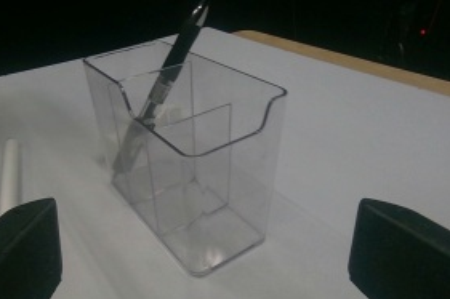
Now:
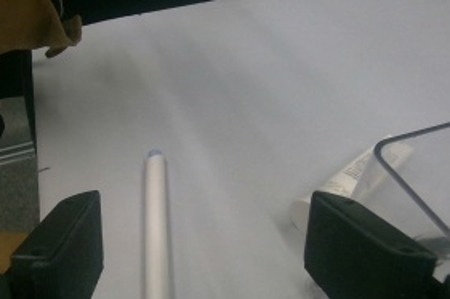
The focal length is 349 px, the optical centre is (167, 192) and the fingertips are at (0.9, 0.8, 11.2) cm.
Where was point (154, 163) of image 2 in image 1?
[9, 145]
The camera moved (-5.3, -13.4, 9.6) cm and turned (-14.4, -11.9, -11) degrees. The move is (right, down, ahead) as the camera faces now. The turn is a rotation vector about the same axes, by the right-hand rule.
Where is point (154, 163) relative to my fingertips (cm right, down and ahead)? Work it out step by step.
Match in image 1: (9, 145)
Lens distortion: small
Corrected for the turn = (9, 145) rotated by (14.4, 11.9, 11) degrees = (101, 34)
Shift in y = 34 − 163 = -129 px
Pixels from centre = 34 − 192 = -158 px
Depth = (focal length × move down − pixels from centre × move ahead) / shift = (349 × (-13.4) − (-158) × 9.6) / (-129) = (-4676.6 − (-1516.8)) / (-129) = -3159.8 / (-129) = 24.5 cm
Right of the camera = (x − centre x) × depth / focal length = (154 − 167) × 24.5 / 349 = -0.9 cm
Down from the camera = (y − centre y) × depth / focal length = (163 − 192) × 24.5 / 349 = -2.0 cm
From the fingertips = (right, down, depth) − fingertips = (-0.9, -2.0, 24.5) − (0.9, 0.8, 11.2) = (-1.8, -2.8, 13.3) cm
Between the fingers? no
